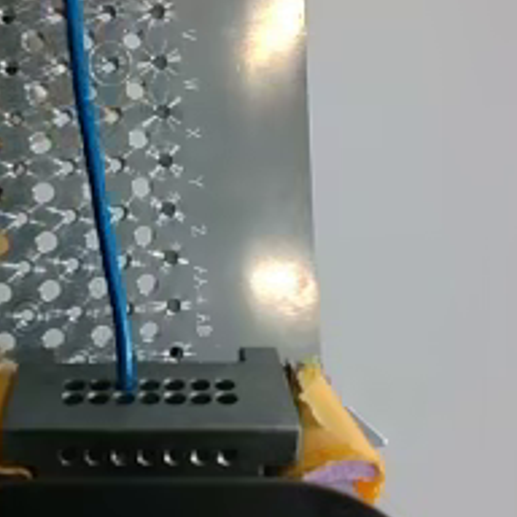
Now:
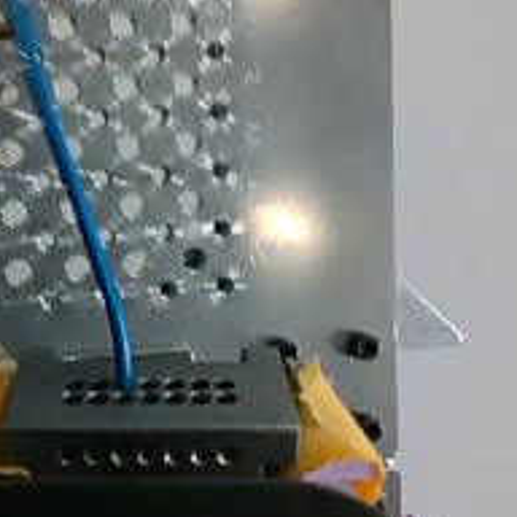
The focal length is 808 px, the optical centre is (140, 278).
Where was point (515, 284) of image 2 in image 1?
[427, 346]
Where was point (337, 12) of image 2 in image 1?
[266, 127]
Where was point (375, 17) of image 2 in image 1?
[297, 131]
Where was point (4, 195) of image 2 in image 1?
out of view
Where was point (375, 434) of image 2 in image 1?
hidden
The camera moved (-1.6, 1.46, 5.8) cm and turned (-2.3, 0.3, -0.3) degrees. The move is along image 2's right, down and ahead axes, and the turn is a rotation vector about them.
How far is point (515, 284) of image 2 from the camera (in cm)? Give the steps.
In image 1: (427, 346)
Lens distortion: small
Without the rotation = (427, 346) rotated by (2.3, -0.3, 0.3) degrees = (421, 315)
Parallax in x = 421 - 515 = -94 px
Pixels from centre = 421 - 140 = 281 px
Depth = (focal length * move right - pixels from centre * move ahead) / parallax = (808 * (-1.6) - 281 * 5.8) / (-94) = (-1292.8 - 1629.8) / (-94) = -2922.6 / (-94) = 31.1 cm
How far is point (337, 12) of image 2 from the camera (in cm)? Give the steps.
In image 1: (266, 127)
Lens distortion: small
Without the rotation = (266, 127) rotated by (2.3, -0.3, 0.3) degrees = (264, 94)
Parallax in y = 94 - 12 = 82 px
Pixels from centre = 94 - 278 = -184 px
Depth = (focal length * move down - pixels from centre * move ahead) / parallax = (808 * 1.46 - (-184) * 5.8) / 82 = (1179.68 - (-1067.2)) / 82 = 2246.88 / 82 = 27.4 cm
